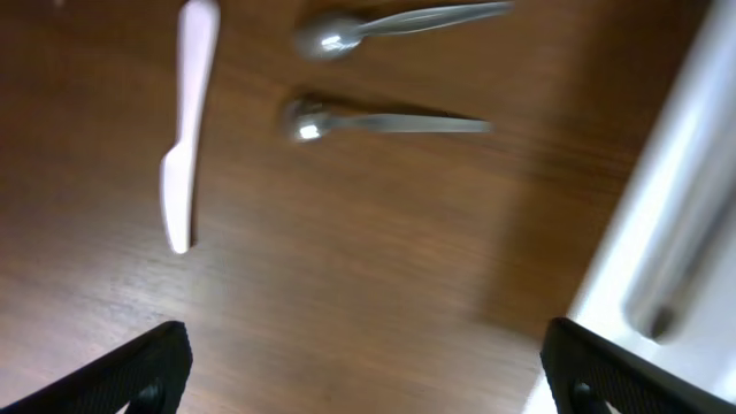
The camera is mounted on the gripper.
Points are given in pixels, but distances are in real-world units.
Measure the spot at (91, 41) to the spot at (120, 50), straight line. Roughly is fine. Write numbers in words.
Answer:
twenty-two millimetres
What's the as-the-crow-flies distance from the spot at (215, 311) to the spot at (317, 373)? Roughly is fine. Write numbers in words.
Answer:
ninety-three millimetres
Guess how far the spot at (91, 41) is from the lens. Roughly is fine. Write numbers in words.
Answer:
two hundred fifty-five millimetres
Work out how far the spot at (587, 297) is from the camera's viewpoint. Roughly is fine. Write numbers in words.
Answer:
two hundred fifty-four millimetres
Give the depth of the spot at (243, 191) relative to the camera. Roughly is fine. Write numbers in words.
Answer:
two hundred sixty-six millimetres
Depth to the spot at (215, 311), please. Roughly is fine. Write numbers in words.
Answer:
two hundred eighty-nine millimetres
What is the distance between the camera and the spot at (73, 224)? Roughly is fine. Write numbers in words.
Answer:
two hundred eighty-seven millimetres
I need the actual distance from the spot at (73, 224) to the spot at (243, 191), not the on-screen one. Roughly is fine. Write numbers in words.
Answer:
one hundred forty-four millimetres
